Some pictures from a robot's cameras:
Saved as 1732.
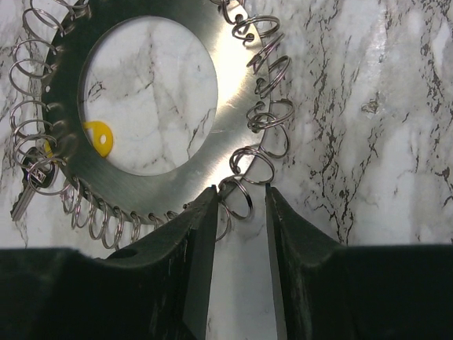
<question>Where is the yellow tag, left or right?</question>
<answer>left</answer>
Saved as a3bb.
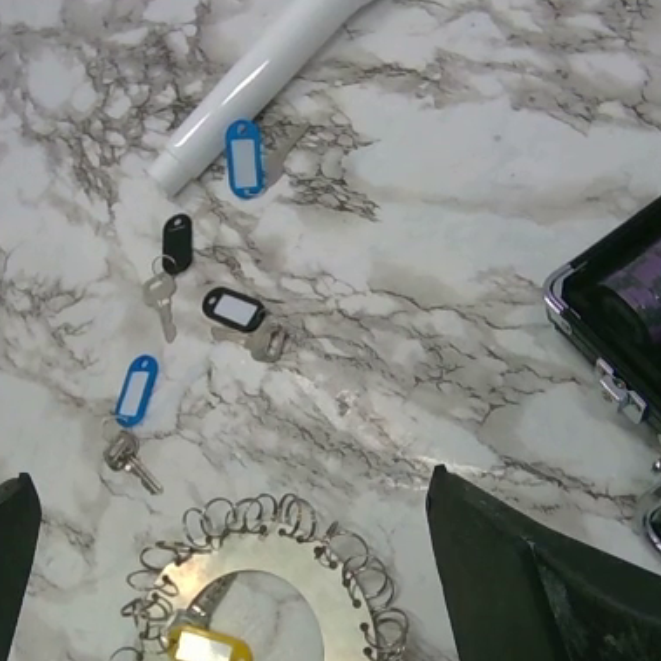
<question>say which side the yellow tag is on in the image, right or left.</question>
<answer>left</answer>
